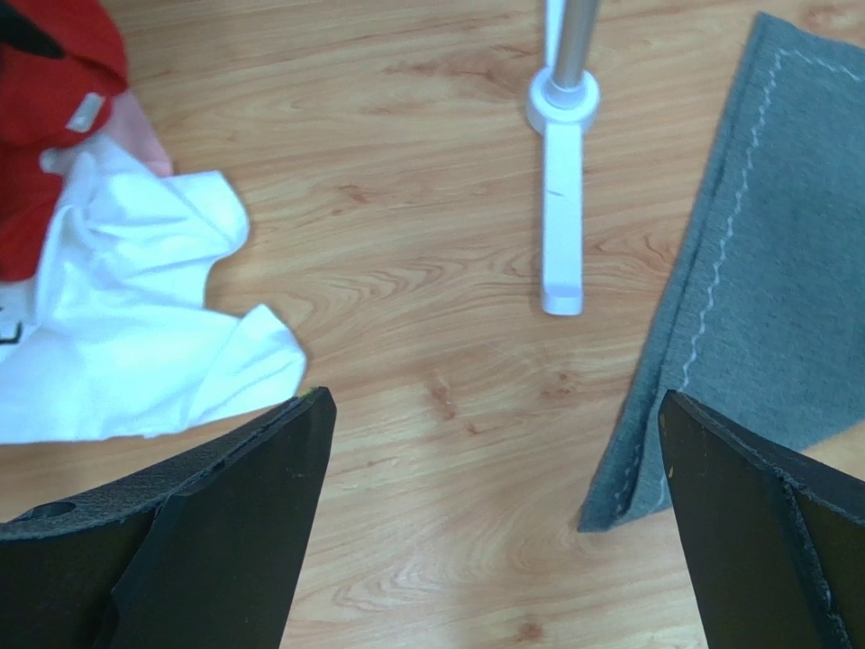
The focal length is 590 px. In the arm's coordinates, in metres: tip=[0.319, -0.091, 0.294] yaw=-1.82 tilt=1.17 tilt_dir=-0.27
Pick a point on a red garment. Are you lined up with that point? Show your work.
Red garment: pixel (55, 93)
Going straight down, the gripper lands at: (484, 473)
Gap right in the picture ~ -0.286 m
Gap up in the picture ~ 0.234 m
Picture right, in the arm's axes = (cos(yaw), sin(yaw)) = (cos(-1.82), sin(-1.82)) = (-0.247, -0.969)
Picture up, in the arm's axes = (-sin(yaw), cos(yaw)) = (0.969, -0.247)
Move = gap right * picture right + gap up * picture up = -0.286 * (-0.247, -0.969) + 0.234 * (0.969, -0.247) = (0.297, 0.219) m
New position = tip + move = (0.319, -0.091) + (0.297, 0.219) = (0.616, 0.128) m
Length of the move = sqrt(0.297**2 + 0.219**2) = 0.369 m
Lined up (within 0.02 m)? 0.369 >= 0.02, so no
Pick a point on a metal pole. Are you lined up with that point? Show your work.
Metal pole: pixel (568, 75)
Going straight down, the gripper lands at: (484, 473)
Gap right in the picture ~ 0.058 m
Gap up in the picture ~ 0.287 m
Picture right, in the arm's axes = (cos(yaw), sin(yaw)) = (cos(-1.82), sin(-1.82)) = (-0.247, -0.969)
Picture up, in the arm's axes = (-sin(yaw), cos(yaw)) = (0.969, -0.247)
Move = gap right * picture right + gap up * picture up = 0.058 * (-0.247, -0.969) + 0.287 * (0.969, -0.247) = (0.264, -0.127) m
New position = tip + move = (0.319, -0.091) + (0.264, -0.127) = (0.583, -0.218) m
Length of the move = sqrt(0.264**2 + (-0.127)**2) = 0.293 m
Lined up (within 0.02 m)? 0.293 >= 0.02, so no
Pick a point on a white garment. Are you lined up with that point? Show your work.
White garment: pixel (87, 352)
Going straight down, the gripper lands at: (484, 473)
Gap right in the picture ~ -0.280 m
Gap up in the picture ~ 0.077 m
Picture right, in the arm's axes = (cos(yaw), sin(yaw)) = (cos(-1.82), sin(-1.82)) = (-0.247, -0.969)
Picture up, in the arm's axes = (-sin(yaw), cos(yaw)) = (0.969, -0.247)
Move = gap right * picture right + gap up * picture up = -0.280 * (-0.247, -0.969) + 0.077 * (0.969, -0.247) = (0.144, 0.252) m
New position = tip + move = (0.319, -0.091) + (0.144, 0.252) = (0.463, 0.161) m
Length of the move = sqrt(0.144**2 + 0.252**2) = 0.290 m
Lined up (within 0.02 m)? 0.290 >= 0.02, so no
